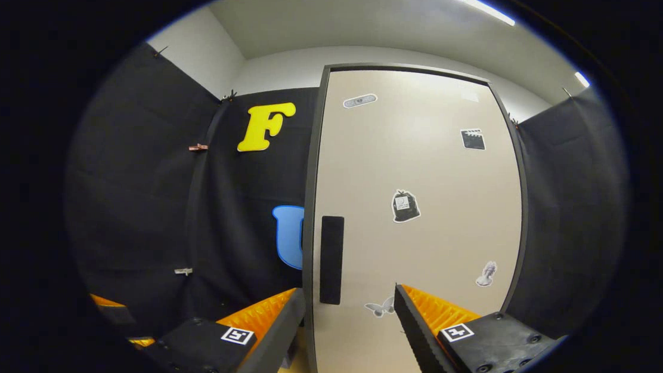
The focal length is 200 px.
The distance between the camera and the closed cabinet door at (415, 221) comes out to 22.5 cm.
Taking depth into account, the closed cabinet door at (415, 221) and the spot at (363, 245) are 7.7 cm apart.
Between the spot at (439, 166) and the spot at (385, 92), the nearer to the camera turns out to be the spot at (439, 166).
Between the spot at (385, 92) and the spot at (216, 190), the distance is 82.7 cm.
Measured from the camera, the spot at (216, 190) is 78.4 cm away.
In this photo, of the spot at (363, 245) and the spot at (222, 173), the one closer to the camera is the spot at (363, 245).
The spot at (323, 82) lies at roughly 32.1 cm from the camera.
